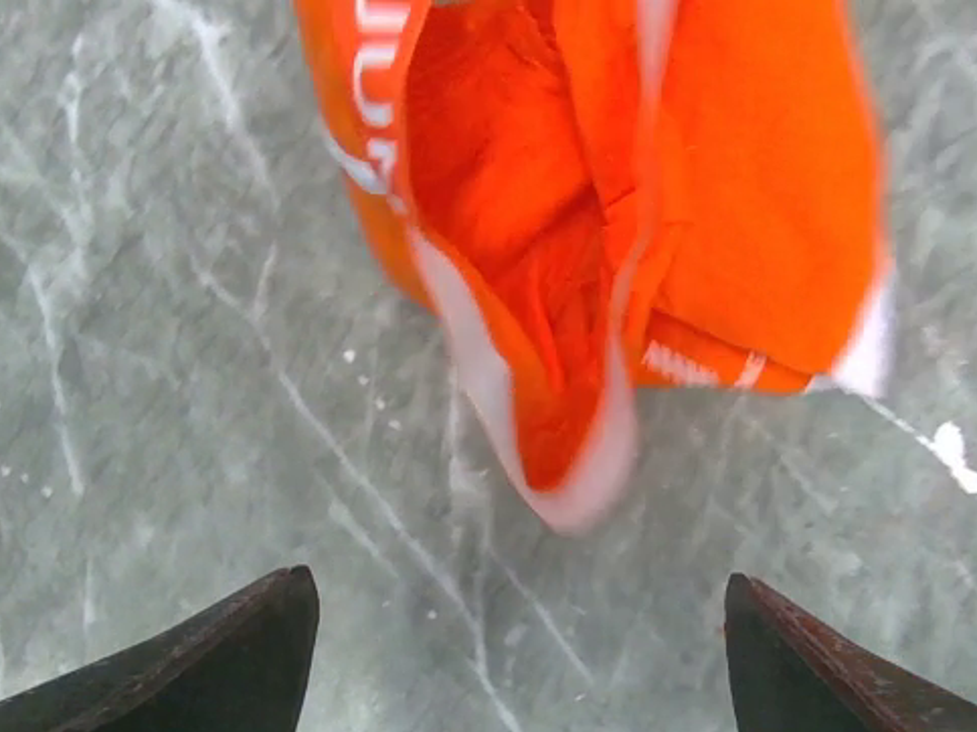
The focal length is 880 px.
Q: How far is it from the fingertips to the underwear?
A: 0.201 meters
